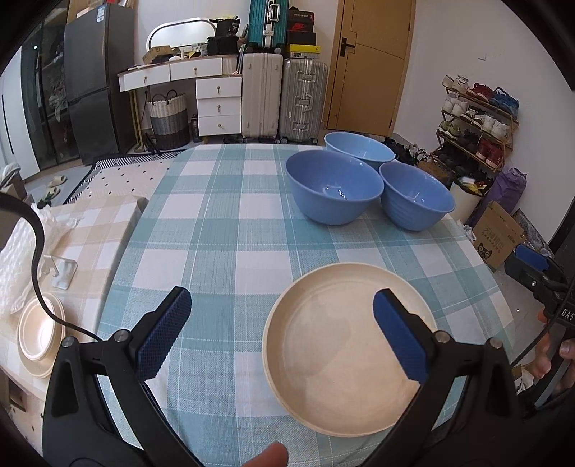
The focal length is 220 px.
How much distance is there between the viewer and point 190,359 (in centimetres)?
22.7

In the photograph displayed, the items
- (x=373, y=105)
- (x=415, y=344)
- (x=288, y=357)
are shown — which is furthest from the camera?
(x=373, y=105)

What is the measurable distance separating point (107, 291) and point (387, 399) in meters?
0.579

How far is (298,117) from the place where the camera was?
1898 mm

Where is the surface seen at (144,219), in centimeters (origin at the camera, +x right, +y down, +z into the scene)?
(-29.6, -1.1, 41.2)

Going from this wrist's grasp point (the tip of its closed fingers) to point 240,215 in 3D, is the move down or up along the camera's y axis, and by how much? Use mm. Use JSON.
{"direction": "up", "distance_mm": 54}

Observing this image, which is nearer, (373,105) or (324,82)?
(324,82)

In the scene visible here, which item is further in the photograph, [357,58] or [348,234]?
[357,58]

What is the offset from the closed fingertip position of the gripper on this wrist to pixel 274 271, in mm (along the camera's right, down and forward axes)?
(-12, 40, 219)

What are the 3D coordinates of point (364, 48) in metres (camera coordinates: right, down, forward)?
(0.983, -2.104, 1.868)

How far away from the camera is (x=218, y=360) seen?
233 millimetres

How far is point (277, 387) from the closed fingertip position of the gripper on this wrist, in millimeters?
149

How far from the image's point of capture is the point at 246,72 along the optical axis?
1537mm

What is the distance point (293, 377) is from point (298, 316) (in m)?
0.088

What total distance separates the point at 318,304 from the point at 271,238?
0.152 meters

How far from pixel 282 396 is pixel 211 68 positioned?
2085 millimetres

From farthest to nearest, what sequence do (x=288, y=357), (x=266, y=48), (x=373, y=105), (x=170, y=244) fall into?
(x=373, y=105) → (x=266, y=48) → (x=170, y=244) → (x=288, y=357)

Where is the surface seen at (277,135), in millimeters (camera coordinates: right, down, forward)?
(-44, -863, 2034)

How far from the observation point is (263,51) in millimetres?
1521

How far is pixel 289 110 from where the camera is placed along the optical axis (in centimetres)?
184.8

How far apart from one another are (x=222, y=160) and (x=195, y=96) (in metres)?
1.803

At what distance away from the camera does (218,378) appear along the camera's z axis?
215 millimetres

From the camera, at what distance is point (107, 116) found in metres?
1.391

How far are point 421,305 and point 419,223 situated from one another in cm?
20.3

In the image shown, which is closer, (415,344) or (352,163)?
(415,344)

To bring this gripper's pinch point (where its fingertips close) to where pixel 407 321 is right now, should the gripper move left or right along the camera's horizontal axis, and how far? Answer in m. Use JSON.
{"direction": "right", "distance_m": 0.053}

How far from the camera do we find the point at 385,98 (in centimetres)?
238.2
